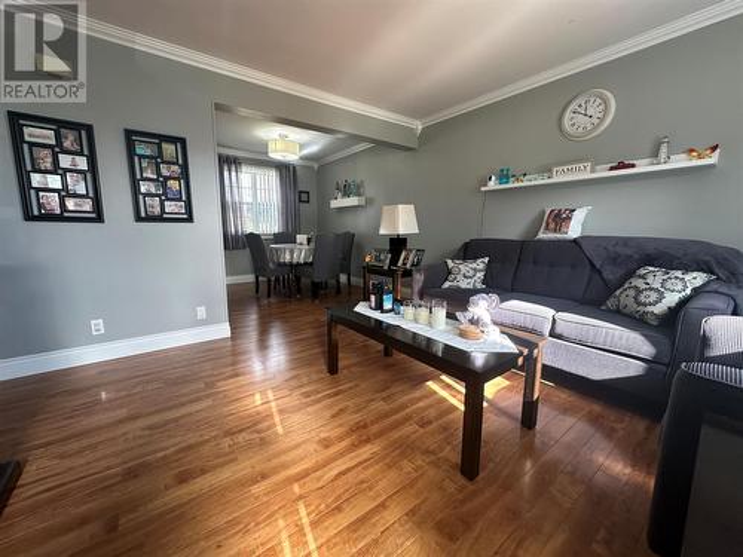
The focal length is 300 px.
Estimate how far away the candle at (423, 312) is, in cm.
172.5
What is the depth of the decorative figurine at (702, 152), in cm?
192.1
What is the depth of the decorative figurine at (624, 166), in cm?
223.4
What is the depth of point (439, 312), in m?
1.643
